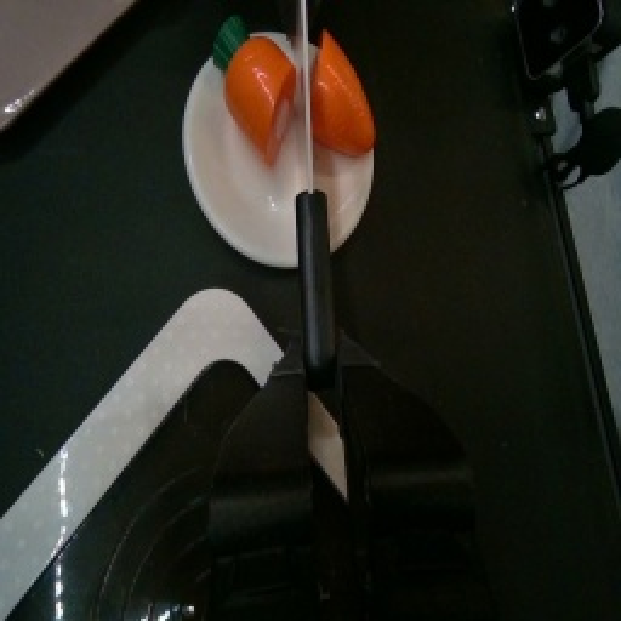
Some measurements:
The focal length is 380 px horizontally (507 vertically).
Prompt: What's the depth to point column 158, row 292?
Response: Point column 158, row 292 sits about 0.178 m away.

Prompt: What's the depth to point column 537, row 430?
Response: Point column 537, row 430 sits about 0.217 m away.

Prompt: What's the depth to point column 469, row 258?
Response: Point column 469, row 258 sits about 0.220 m away.

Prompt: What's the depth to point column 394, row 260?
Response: Point column 394, row 260 sits about 0.209 m away.

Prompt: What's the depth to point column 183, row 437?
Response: Point column 183, row 437 sits about 0.147 m away.

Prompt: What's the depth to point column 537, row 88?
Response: Point column 537, row 88 sits about 0.243 m away.

